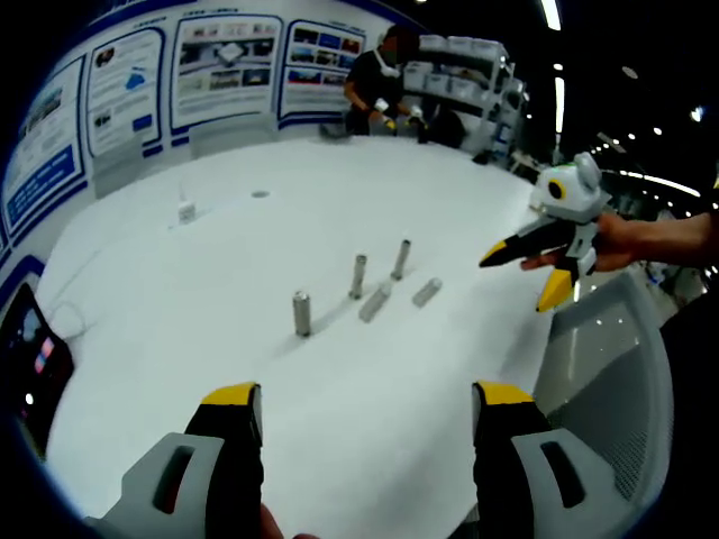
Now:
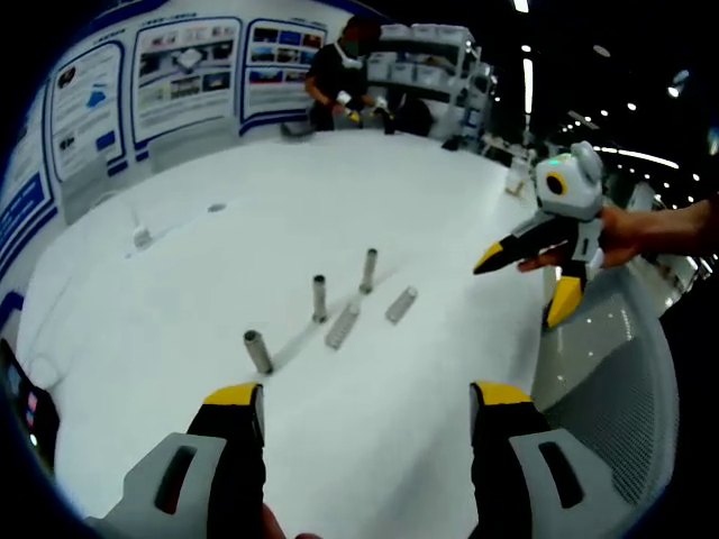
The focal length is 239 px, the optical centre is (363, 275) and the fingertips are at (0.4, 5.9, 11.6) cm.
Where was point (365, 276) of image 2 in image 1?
[397, 265]
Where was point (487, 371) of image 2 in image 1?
[499, 359]
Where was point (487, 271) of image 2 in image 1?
[491, 265]
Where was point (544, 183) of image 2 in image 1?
[546, 189]
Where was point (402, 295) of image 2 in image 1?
[428, 285]
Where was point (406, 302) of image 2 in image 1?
[431, 291]
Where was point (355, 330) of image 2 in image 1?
[385, 309]
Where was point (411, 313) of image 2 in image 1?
[435, 301]
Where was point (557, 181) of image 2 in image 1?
[557, 187]
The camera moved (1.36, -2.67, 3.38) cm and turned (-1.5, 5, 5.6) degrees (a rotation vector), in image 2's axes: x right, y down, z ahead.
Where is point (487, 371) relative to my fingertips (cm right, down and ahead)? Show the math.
In image 1: (499, 359)
Lens distortion: too large to triangulate
Depth ≈ 21.7 cm
Right of the camera ≈ 13.2 cm
Down from the camera ≈ 10.3 cm
From the fingertips = (right, down, depth) − fingertips = (13.2, 10.3, 21.7) − (0.4, 5.9, 11.6) = (12.8, 4.4, 10.1) cm
Between the fingers? no
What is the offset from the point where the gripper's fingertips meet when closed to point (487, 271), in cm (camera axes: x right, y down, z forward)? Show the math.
In image 1: (491, 265)
Lens distortion: too large to triangulate
Depth ≈ 25.8 cm
Right of the camera ≈ 14.7 cm
Down from the camera ≈ -0.5 cm
From the fingertips = (right, down, depth) − fingertips = (14.7, -0.5, 25.8) − (0.4, 5.9, 11.6) = (14.3, -6.4, 14.2) cm
Between the fingers? no
